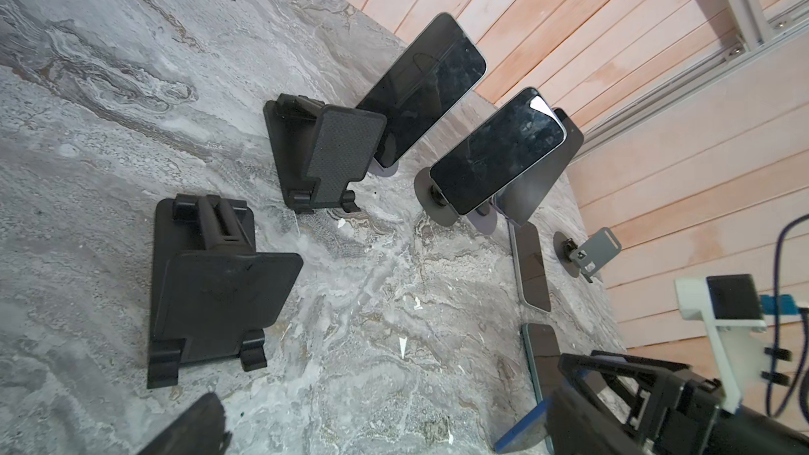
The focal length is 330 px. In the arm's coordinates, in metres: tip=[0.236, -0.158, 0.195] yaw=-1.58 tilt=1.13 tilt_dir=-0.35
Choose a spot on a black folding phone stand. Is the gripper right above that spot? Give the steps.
Black folding phone stand: pixel (221, 289)
Spot straight below the gripper: (221, 430)
Gap right in the picture ~ -0.032 m
Gap up in the picture ~ 0.061 m
Picture right, in the arm's axes = (cos(yaw), sin(yaw)) = (cos(-1.58), sin(-1.58)) = (-0.009, -1.000)
Picture up, in the arm's axes = (-sin(yaw), cos(yaw)) = (1.000, -0.009)
Move = gap right * picture right + gap up * picture up = -0.032 * (-0.009, -1.000) + 0.061 * (1.000, -0.009) = (0.061, 0.031) m
Goal = tip + move = (0.236, -0.158) + (0.061, 0.031) = (0.297, -0.127) m
Length of the move = sqrt(0.061**2 + 0.031**2) = 0.068 m
Lined up (within 0.02 m)? 0.068 >= 0.02, so no
